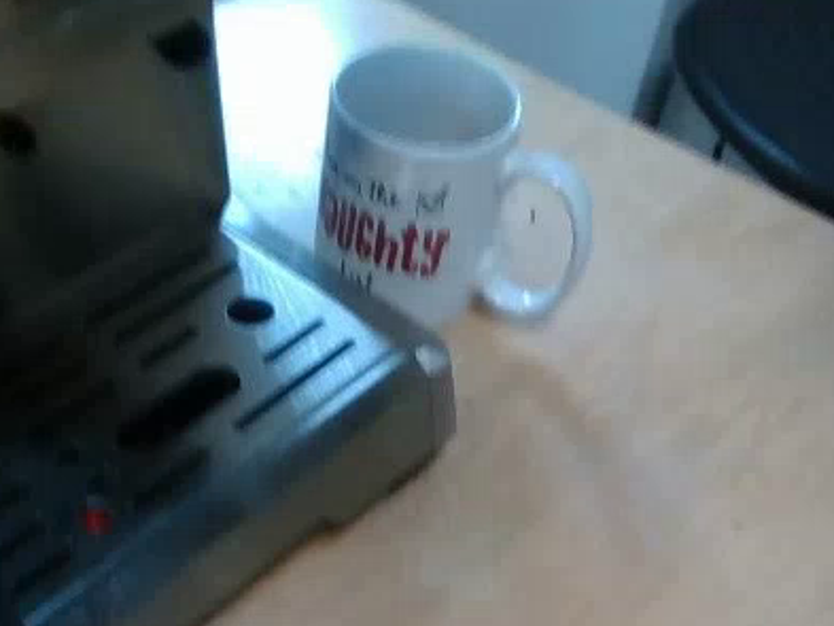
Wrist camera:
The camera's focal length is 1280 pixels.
To wedge a folded napkin into the gap between the black stool seat near x=807, y=54 and the white mug near x=425, y=160, which side of the white mug near x=425, y=160 should it go against, from the camera's view: right or left?
=> right
Which side of the white mug near x=425, y=160, right or left, should a spoon go if it must sit between the white mug near x=425, y=160 and the black stool seat near x=807, y=54 in the picture?
=> right
If the arm drove the camera straight at either of the white mug near x=425, y=160 or the black stool seat near x=807, y=54 at the same speed, which would leave more time to stop before impact?
=> the black stool seat
If the true camera distance of the black stool seat near x=807, y=54 were mistakenly recorded as the distance of the white mug near x=425, y=160, would the recorded value for the white mug near x=425, y=160 be too low or too high?
=> too high
